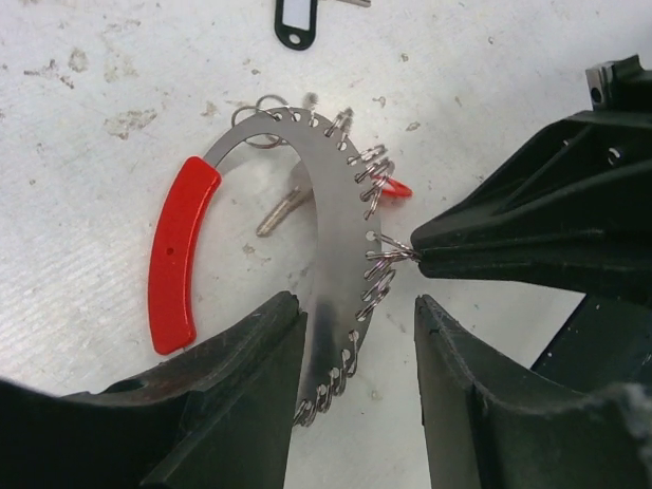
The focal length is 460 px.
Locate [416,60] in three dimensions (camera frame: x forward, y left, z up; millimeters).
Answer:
(276, -56, 112)

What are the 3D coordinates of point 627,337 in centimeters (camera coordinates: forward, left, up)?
(29.5, -20.9, -6.4)

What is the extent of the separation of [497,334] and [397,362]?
6.9 centimetres

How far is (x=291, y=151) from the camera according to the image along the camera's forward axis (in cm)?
23.3

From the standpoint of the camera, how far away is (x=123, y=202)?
0.20 m

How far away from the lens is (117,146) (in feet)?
0.67

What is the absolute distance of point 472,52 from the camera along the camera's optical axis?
0.29m

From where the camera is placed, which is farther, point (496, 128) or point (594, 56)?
point (594, 56)

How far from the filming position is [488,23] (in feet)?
1.01

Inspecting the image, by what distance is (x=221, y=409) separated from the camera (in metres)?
0.08

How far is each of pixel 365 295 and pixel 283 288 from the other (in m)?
0.06

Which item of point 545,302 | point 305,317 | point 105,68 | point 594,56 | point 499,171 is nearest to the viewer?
point 305,317

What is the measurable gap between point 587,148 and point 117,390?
161mm

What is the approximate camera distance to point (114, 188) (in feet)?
0.66

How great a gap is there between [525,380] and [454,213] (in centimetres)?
11.2

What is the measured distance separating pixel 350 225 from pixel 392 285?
0.222ft

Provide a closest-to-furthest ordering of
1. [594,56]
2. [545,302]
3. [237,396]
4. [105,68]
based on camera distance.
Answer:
[237,396]
[105,68]
[545,302]
[594,56]

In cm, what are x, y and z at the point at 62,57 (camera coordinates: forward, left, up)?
(20.4, 11.0, 7.9)

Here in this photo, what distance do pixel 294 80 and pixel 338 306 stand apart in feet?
0.42

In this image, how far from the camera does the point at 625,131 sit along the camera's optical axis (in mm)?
136

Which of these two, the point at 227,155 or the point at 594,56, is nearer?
the point at 227,155

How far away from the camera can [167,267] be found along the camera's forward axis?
0.19 metres

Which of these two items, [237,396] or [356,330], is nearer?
[237,396]
